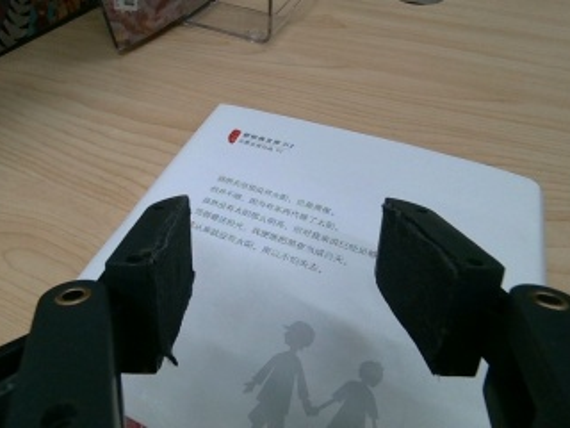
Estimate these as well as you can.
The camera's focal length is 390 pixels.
depth of the surface at column 207, row 123 (inches): 7.3
depth to the surface at column 542, row 229 (inches): 5.9
z offset the surface at column 15, row 286 from the surface at column 439, row 407 (inches): 2.3
the surface at column 442, row 232 camera depth (inches): 3.2
the surface at column 207, row 123–the surface at column 442, row 232 distance (inches): 5.2
